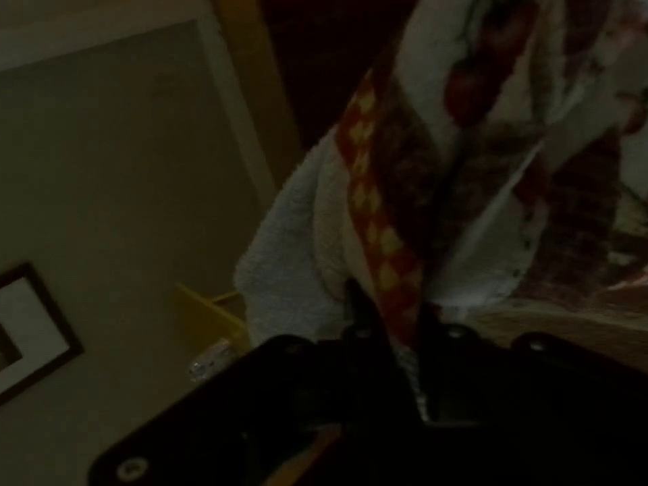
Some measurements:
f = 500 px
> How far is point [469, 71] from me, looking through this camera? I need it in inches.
5.1 inches
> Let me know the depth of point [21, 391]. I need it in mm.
1377 millimeters
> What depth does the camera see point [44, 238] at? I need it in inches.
55.1 inches
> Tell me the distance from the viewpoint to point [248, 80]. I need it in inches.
69.7 inches
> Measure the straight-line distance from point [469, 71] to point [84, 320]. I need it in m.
1.591 meters
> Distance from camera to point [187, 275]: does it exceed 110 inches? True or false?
false
